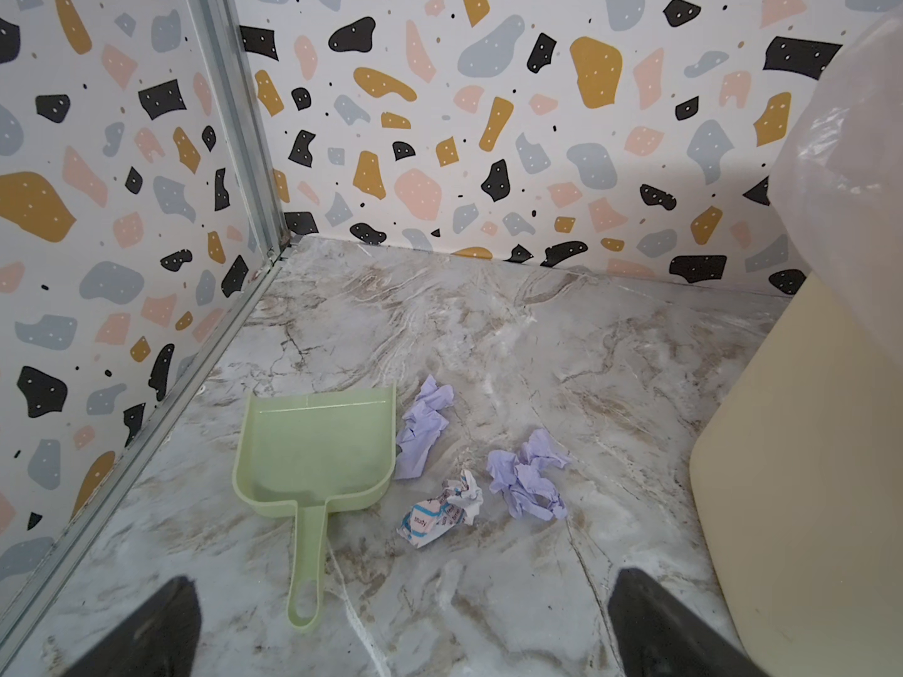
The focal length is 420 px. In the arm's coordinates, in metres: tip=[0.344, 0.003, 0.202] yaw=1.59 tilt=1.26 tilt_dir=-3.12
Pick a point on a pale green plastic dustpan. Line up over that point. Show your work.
Pale green plastic dustpan: at (317, 443)
Spot straight below the gripper: below the picture
Gap right in the picture ~ -0.070 m
Gap up in the picture ~ 0.173 m
Picture right, in the arm's axes = (cos(yaw), sin(yaw)) = (cos(1.59), sin(1.59)) = (-0.019, 1.000)
Picture up, in the arm's axes = (-sin(yaw), cos(yaw)) = (-1.000, -0.019)
Move = gap right * picture right + gap up * picture up = -0.070 * (-0.019, 1.000) + 0.173 * (-1.000, -0.019) = (-0.172, -0.073) m
Goal = tip + move = (0.344, 0.003) + (-0.172, -0.073) = (0.172, -0.070) m
Length of the move = sqrt((-0.172)**2 + (-0.073)**2) = 0.187 m
Lined up already (within 0.02 m)? 0.187 >= 0.02, so no
